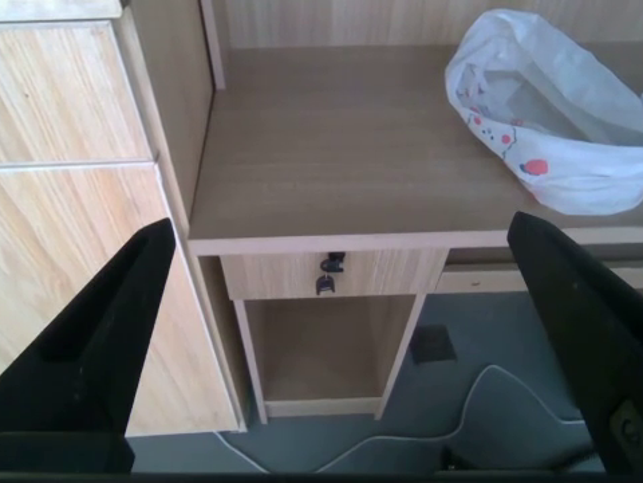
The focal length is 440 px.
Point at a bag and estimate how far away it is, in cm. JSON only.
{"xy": [553, 113], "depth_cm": 63.0}
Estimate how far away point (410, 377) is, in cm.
113.8
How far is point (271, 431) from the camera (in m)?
1.056
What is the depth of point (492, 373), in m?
1.143
